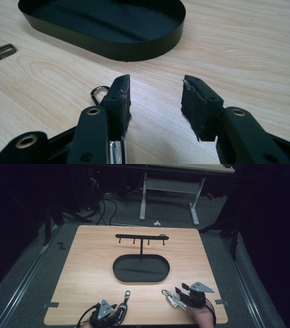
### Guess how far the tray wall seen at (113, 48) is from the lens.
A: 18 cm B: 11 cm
A

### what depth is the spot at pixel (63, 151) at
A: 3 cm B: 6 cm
B

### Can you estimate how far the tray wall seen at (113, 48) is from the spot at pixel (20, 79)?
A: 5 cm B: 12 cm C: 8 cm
B

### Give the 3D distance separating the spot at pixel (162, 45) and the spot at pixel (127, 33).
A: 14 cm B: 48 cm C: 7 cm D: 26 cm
C

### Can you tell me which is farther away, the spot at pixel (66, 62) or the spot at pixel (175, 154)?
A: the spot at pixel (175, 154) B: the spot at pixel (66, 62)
B

